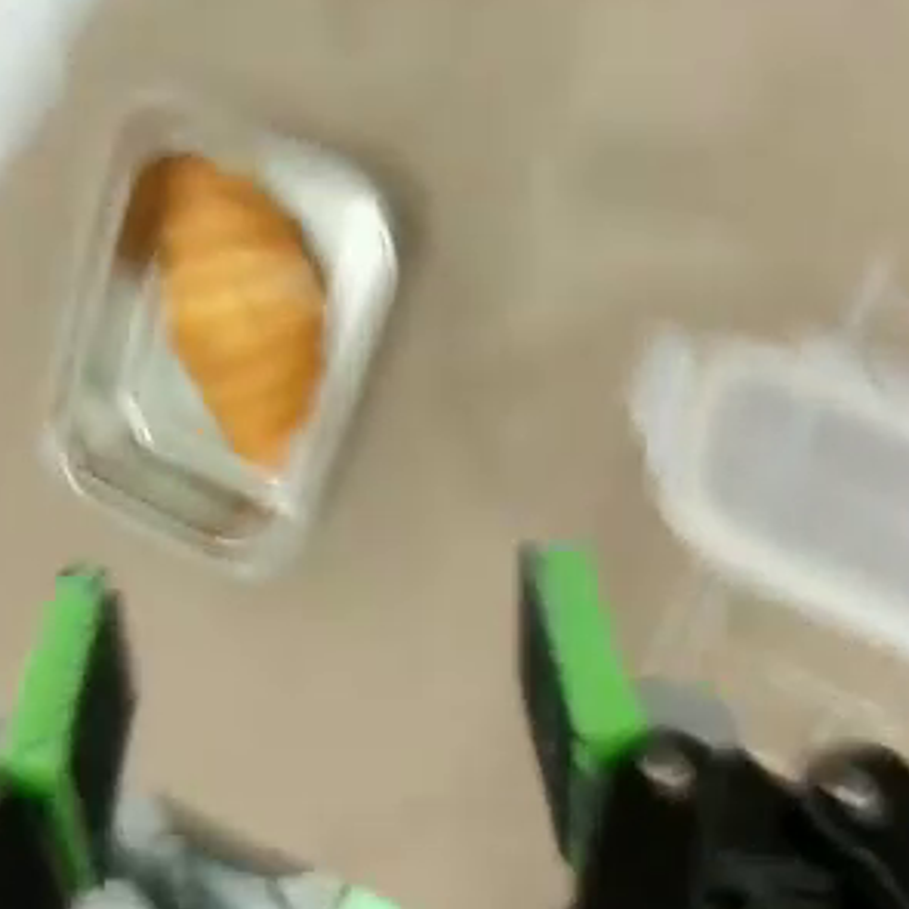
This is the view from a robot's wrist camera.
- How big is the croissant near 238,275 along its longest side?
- approx. 133 mm
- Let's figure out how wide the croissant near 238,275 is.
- approx. 70 mm
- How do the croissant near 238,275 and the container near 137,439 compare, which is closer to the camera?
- the croissant
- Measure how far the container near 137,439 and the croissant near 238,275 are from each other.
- approx. 127 mm
